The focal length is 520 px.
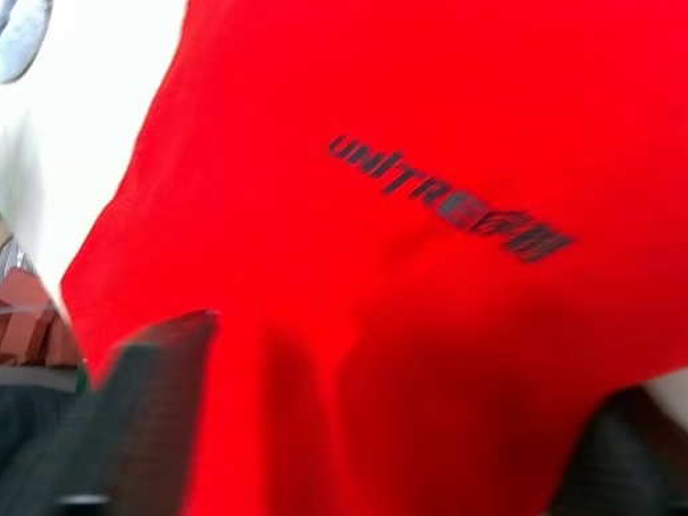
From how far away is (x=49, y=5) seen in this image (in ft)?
1.131

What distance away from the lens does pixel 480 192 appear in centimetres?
9.4

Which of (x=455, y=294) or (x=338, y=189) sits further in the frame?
(x=338, y=189)

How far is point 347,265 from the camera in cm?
11.3

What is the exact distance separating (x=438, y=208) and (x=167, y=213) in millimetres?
104

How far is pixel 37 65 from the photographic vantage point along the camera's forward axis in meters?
0.349

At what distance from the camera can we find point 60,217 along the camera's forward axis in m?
0.283

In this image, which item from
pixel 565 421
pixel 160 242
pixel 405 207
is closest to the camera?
pixel 565 421

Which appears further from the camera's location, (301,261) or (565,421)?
(301,261)

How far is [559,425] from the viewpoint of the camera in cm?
6.9

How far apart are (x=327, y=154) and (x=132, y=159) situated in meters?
0.109

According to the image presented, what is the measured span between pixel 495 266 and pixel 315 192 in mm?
55

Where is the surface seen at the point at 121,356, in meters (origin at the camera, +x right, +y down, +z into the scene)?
(-0.032, 0.014, 0.074)

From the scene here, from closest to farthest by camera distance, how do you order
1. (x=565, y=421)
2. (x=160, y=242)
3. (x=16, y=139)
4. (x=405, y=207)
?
1. (x=565, y=421)
2. (x=405, y=207)
3. (x=160, y=242)
4. (x=16, y=139)

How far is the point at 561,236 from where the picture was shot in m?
0.080

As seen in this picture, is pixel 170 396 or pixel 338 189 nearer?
pixel 170 396

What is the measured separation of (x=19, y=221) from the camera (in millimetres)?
329

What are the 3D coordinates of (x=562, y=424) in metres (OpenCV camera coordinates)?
(0.029, 0.022, 0.069)

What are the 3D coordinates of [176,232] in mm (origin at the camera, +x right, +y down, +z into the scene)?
(-54, -8, 166)

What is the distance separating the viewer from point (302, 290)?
121 mm

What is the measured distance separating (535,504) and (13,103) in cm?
43.0

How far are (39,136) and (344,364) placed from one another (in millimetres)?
313

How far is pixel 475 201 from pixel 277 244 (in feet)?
0.183
